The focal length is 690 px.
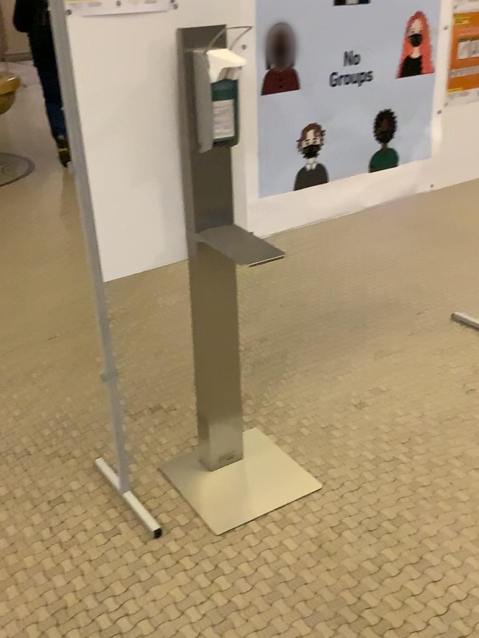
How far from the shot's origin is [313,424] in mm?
2518

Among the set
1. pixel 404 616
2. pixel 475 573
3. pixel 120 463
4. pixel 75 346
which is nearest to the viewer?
pixel 404 616

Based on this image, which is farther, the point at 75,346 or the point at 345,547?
the point at 75,346

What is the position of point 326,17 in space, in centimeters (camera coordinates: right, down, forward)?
(25, -87, 202)

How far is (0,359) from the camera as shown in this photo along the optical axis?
3.06 m

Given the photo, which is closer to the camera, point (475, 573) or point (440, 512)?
point (475, 573)

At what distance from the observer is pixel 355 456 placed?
234cm

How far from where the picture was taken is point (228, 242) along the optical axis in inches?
78.4

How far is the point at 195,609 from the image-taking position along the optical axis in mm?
1765

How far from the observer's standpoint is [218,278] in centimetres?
205

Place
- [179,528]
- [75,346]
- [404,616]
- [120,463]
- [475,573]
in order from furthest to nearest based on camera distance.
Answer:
1. [75,346]
2. [120,463]
3. [179,528]
4. [475,573]
5. [404,616]

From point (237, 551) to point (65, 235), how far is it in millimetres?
3149

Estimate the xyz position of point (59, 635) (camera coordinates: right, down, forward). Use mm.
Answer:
(-452, 794, 1705)

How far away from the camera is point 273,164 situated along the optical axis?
2.09 metres

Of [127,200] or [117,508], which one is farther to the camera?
[117,508]

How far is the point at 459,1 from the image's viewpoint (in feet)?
7.67

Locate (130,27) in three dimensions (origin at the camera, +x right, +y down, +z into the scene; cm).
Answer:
(-26, -70, 168)

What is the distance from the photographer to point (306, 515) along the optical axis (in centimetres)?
208

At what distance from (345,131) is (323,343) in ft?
3.68

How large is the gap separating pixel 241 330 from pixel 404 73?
1.40 meters

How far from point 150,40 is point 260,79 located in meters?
0.37

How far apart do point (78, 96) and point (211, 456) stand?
1.21 m

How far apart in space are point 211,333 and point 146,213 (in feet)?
1.42
